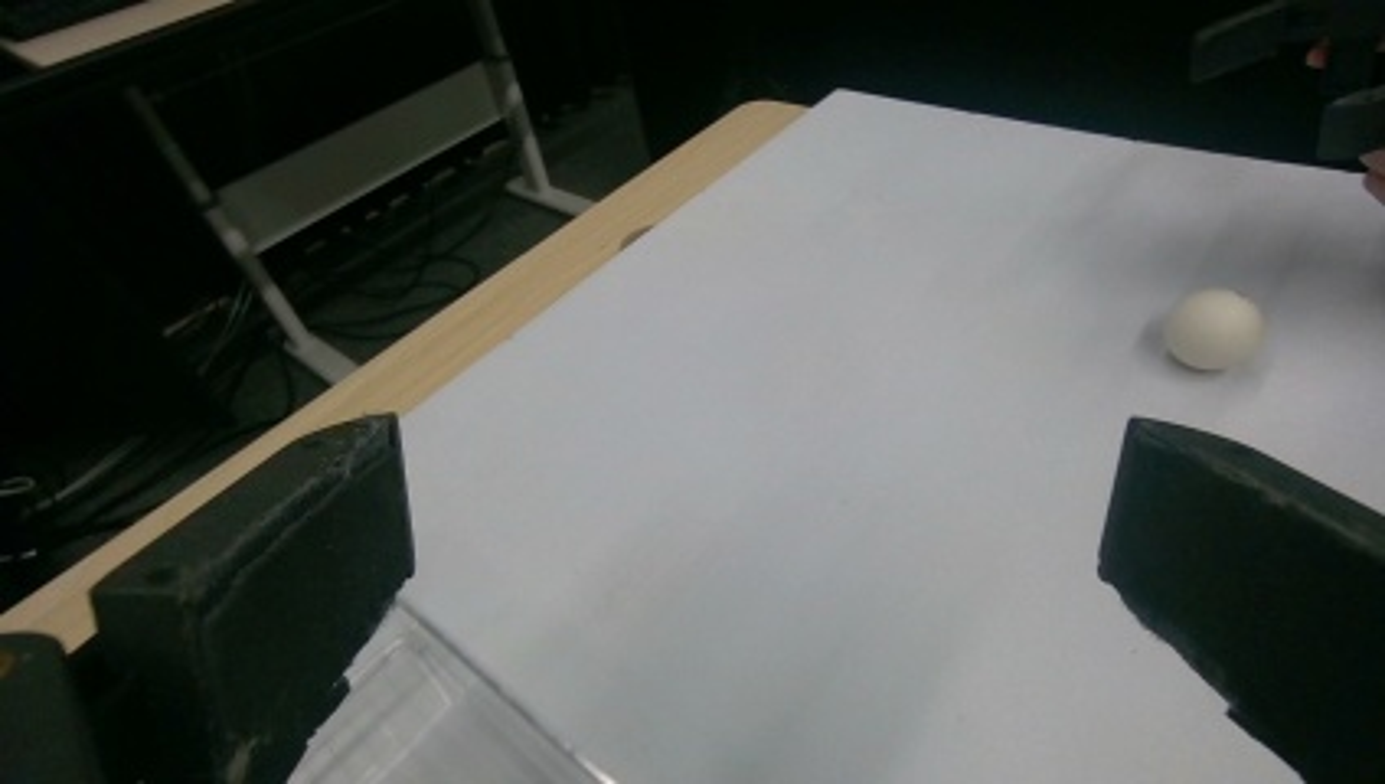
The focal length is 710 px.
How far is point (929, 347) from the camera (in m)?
0.403
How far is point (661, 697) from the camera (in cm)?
28.6
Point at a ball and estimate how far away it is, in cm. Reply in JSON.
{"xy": [1216, 331], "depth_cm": 33.7}
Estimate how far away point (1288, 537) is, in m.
0.065
